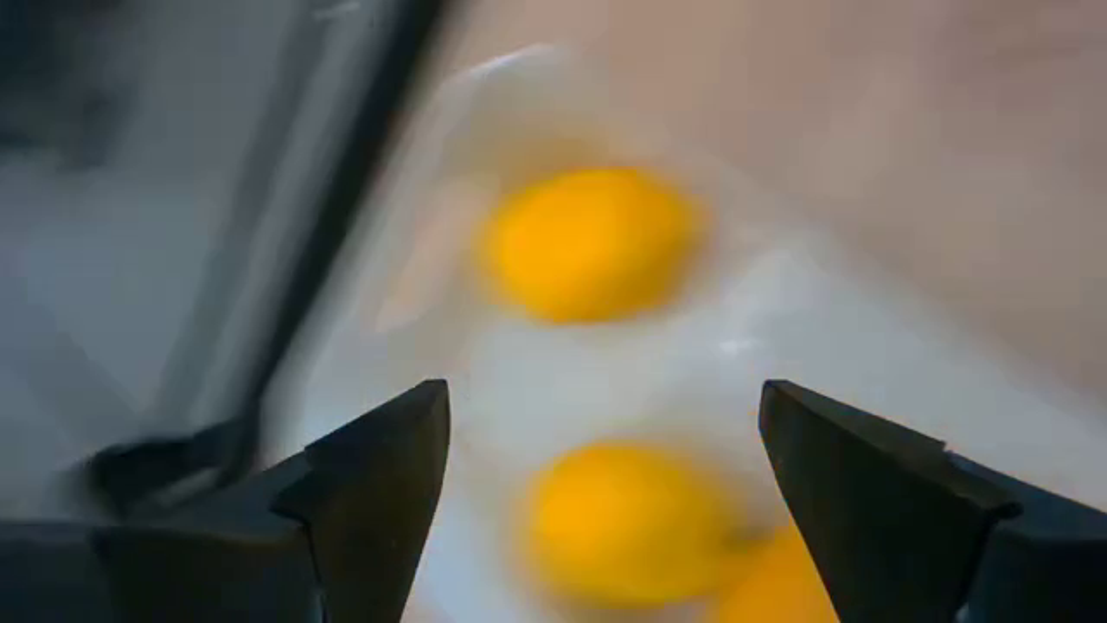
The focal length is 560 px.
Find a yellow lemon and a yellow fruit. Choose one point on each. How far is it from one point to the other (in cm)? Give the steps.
Yellow lemon: at (774, 594), depth ≈ 14.1 cm
Yellow fruit: at (590, 241), depth ≈ 15.8 cm
Difference across the image ≈ 10.2 cm
Depth difference = 15.8 - 14.1 = 1.7 cm
Total distance = √(difference across the image² + depth difference²) = √(10.2² + 1.7²) = 10.3 cm
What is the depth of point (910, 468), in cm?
7.0
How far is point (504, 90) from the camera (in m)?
0.225
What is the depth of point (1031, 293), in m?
0.162
